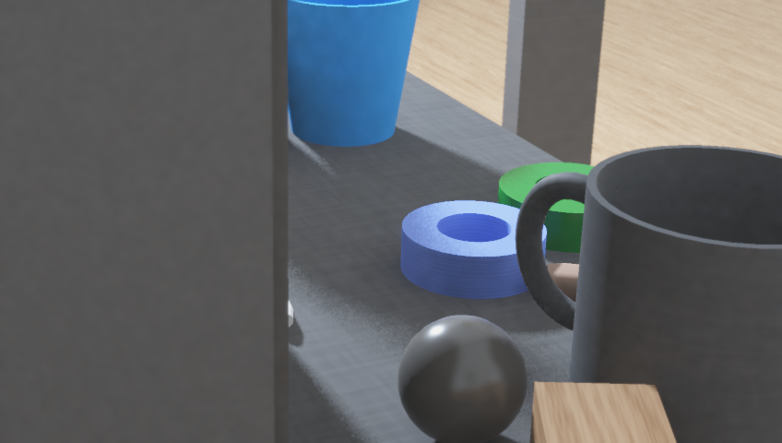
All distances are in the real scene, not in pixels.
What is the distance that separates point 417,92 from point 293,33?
0.454 ft

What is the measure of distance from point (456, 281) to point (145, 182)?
0.982 feet

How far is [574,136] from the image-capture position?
2555mm

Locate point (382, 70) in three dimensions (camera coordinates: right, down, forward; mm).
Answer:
(-5, -80, 698)

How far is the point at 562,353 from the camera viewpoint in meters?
0.502

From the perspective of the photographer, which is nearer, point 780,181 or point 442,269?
point 780,181

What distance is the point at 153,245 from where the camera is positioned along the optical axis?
10.20 inches

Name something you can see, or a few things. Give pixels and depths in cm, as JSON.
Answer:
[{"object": "mug", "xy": [674, 282], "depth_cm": 39.7}]

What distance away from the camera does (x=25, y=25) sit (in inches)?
9.43

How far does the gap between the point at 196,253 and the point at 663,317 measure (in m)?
0.188

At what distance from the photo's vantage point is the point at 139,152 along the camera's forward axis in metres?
0.252

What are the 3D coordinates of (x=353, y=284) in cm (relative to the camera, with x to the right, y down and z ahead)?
(-1.6, 2.6, 55.3)

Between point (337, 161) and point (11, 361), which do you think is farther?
point (337, 161)

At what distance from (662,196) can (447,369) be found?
4.38 inches

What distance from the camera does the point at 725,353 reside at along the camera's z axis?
39.9 cm

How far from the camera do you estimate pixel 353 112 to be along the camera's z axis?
0.704 metres

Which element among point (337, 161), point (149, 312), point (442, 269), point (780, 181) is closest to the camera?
point (149, 312)

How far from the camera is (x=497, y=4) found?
15.581 ft
